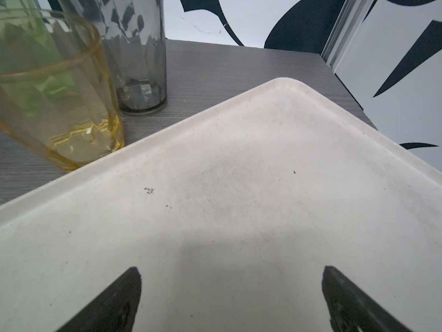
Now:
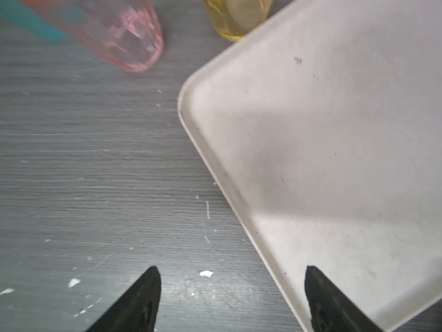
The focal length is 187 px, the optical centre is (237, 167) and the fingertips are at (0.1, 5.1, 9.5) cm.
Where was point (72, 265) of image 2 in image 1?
out of view
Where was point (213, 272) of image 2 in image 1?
out of view
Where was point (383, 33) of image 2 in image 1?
[236, 163]
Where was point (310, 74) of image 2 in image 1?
[162, 204]
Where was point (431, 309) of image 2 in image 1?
out of view
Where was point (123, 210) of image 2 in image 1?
out of view
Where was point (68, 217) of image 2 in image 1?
out of view
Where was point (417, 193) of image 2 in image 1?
out of view
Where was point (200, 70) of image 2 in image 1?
out of view
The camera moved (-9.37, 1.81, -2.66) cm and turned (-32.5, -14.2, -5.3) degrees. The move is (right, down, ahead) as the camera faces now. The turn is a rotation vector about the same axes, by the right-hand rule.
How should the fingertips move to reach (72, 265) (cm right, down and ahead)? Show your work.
In image 1: out of view, so can't triangulate
Depth ≈ 18.9 cm
Right of the camera ≈ -16.7 cm
Down from the camera ≈ 9.2 cm
From the fingertips = (right, down, depth) - fingertips = (-16.7, 9.2, 18.9) - (0.1, 5.1, 9.5) = (-16.8, 4.1, 9.4) cm
Between the fingers? no
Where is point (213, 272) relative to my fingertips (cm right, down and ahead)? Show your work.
In image 1: out of view, so can't triangulate
Depth ≈ 17.9 cm
Right of the camera ≈ -2.3 cm
Down from the camera ≈ 9.3 cm
From the fingertips = (right, down, depth) - fingertips = (-2.3, 9.3, 17.9) - (0.1, 5.1, 9.5) = (-2.4, 4.2, 8.4) cm
Between the fingers? no
